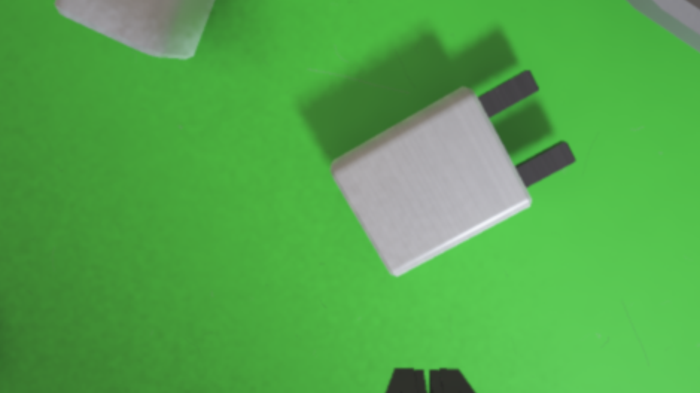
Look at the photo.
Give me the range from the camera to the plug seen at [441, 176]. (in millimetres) ~155 mm.
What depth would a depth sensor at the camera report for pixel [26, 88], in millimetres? ~174 mm.
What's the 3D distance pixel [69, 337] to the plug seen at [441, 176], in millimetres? ~129 mm.
